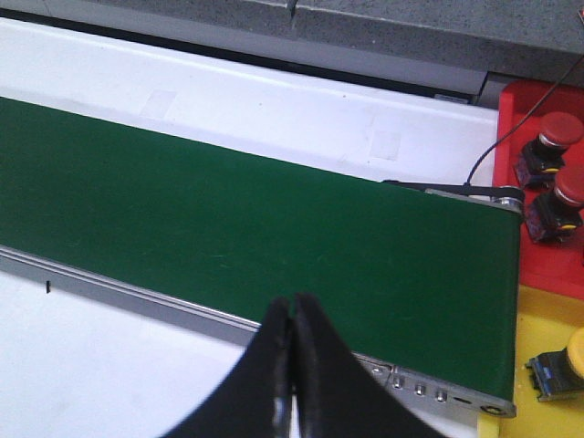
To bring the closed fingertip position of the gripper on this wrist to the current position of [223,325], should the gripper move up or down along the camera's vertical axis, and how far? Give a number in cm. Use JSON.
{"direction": "down", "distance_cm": 5.5}

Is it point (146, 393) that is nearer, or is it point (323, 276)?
point (323, 276)

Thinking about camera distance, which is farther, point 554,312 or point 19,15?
point 19,15

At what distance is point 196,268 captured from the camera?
1.134ft

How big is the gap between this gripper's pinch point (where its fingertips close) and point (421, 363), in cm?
21.6

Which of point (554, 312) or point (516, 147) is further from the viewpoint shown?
point (516, 147)

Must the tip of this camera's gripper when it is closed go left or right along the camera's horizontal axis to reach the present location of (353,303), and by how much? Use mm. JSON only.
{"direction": "right", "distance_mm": 44}

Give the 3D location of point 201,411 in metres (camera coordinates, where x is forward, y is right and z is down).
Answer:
(0.067, -0.013, 0.030)

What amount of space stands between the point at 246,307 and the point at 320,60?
344 millimetres

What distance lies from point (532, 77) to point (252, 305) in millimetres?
373

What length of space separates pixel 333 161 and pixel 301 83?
0.419 ft

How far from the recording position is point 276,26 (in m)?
0.51

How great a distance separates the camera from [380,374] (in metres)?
0.31

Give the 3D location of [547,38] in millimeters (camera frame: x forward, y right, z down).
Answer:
(445, 254, -167)

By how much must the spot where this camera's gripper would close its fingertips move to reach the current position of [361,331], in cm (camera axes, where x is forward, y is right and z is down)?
(19.8, 4.8, 5.4)

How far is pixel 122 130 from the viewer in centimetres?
42.9

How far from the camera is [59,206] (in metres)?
0.38

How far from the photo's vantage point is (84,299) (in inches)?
16.16

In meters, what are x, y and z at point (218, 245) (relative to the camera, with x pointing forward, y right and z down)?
(0.357, -0.056, 0.029)

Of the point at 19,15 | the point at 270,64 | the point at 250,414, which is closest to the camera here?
the point at 250,414

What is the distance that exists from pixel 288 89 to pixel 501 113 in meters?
0.24

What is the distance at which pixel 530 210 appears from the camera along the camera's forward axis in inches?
16.79

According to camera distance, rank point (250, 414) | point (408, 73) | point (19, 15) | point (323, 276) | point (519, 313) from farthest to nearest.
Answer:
point (19, 15) → point (408, 73) → point (519, 313) → point (323, 276) → point (250, 414)

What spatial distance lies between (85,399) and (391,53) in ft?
1.46

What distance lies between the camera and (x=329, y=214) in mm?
369

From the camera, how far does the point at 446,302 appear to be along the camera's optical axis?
325 mm

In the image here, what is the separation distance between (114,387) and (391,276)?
0.24m
